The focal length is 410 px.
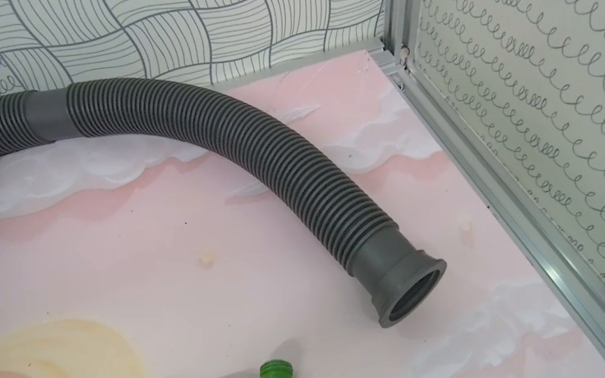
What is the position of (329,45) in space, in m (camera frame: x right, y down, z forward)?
(0.036, -0.160, 0.505)

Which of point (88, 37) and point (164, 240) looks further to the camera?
point (88, 37)

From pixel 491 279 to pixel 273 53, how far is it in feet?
1.09

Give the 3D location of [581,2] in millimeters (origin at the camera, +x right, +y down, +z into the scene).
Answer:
(194, -120, 277)

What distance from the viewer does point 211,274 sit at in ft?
1.02

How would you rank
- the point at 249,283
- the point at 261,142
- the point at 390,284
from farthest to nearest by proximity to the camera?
1. the point at 261,142
2. the point at 249,283
3. the point at 390,284

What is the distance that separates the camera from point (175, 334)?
0.927 ft

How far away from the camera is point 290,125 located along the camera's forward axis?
0.40 m

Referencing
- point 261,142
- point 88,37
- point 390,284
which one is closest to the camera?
point 390,284

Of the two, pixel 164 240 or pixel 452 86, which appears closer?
pixel 164 240

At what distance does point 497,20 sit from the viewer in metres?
0.36

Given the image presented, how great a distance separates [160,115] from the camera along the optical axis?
1.188 ft

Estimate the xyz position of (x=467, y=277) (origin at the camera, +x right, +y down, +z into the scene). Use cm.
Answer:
(12.0, 6.0, 28.4)

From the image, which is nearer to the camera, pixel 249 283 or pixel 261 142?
pixel 249 283

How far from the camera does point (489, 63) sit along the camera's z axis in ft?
1.28

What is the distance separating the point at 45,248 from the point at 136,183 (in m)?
0.08

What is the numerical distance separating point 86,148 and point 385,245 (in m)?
0.31

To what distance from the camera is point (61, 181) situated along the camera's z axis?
0.39m

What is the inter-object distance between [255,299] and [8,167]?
0.906 feet

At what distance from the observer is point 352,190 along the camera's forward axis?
28.2 centimetres

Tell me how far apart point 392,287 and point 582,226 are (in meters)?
0.21

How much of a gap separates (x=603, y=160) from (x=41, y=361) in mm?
419

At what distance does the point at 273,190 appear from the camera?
0.32 meters
